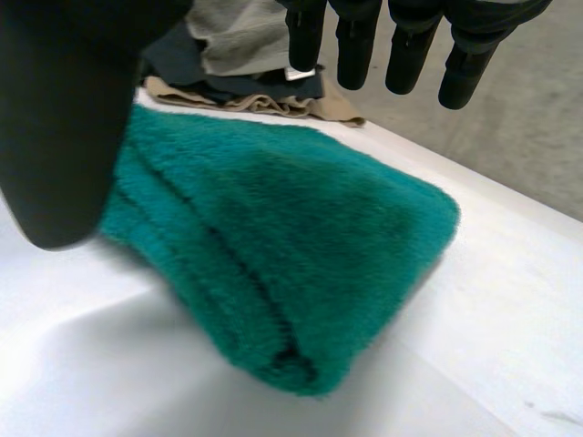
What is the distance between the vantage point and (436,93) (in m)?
0.648

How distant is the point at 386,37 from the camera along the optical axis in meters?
0.685
